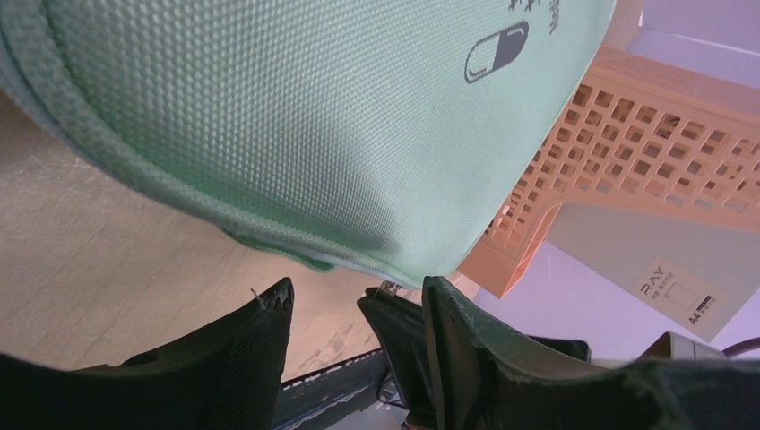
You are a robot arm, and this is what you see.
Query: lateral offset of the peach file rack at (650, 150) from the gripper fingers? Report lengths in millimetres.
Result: 269 mm right
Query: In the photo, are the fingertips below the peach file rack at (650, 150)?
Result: Yes
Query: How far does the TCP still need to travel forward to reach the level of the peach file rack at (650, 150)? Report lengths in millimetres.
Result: Approximately 222 mm
